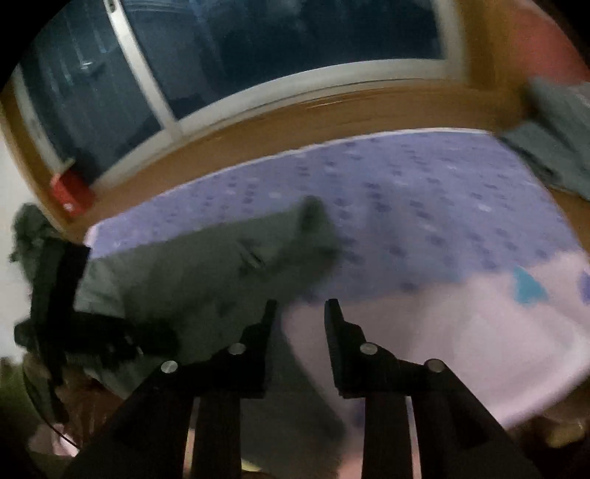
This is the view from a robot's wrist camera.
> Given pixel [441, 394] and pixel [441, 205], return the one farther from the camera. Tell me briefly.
pixel [441, 205]
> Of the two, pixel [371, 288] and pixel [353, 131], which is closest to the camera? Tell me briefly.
Closer: pixel [371, 288]
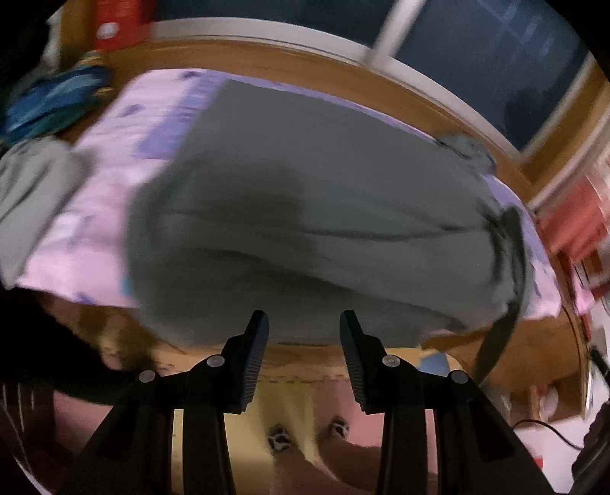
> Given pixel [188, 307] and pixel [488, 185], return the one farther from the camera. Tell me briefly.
pixel [488, 185]
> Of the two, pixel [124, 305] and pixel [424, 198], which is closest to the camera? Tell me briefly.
Closer: pixel [124, 305]
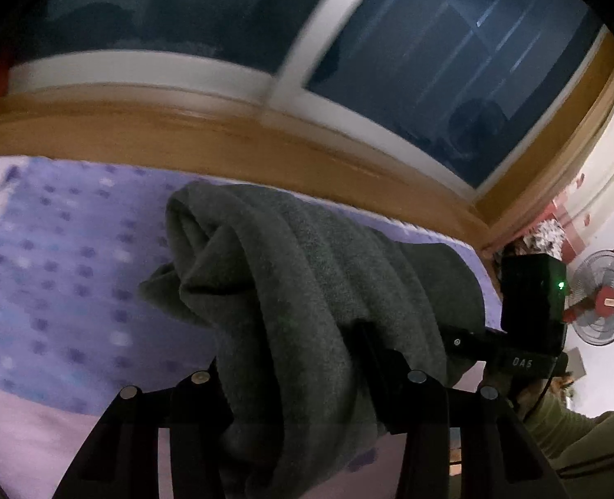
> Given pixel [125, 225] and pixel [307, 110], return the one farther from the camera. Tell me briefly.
pixel [307, 110]
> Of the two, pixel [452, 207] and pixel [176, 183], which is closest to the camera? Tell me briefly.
Closer: pixel [176, 183]
